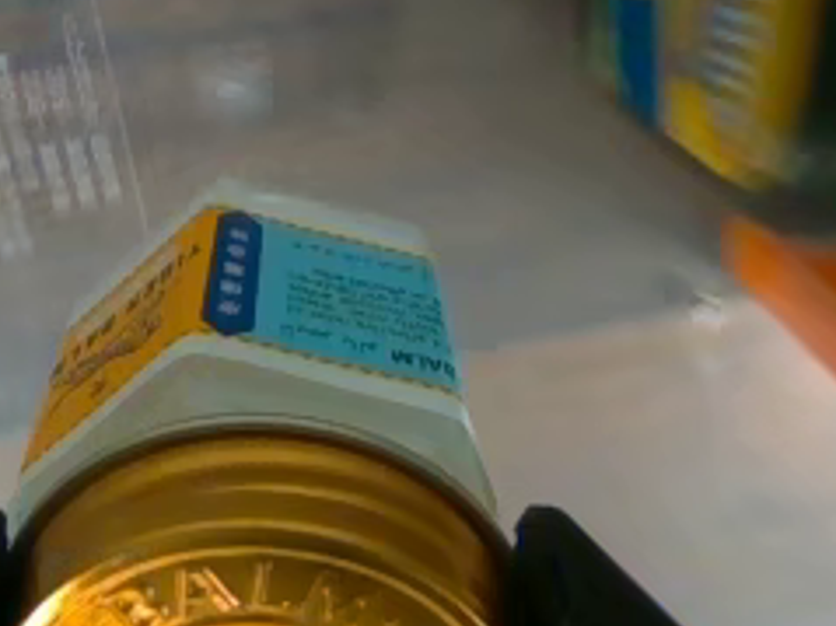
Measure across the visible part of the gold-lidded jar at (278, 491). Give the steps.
True size ~ 3.4 cm
Edge pixels: (22, 491), (487, 491)
Apparent size = 487 - 22 = 465 px
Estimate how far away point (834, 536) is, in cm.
21.1
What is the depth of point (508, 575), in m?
0.082
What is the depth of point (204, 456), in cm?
7.8
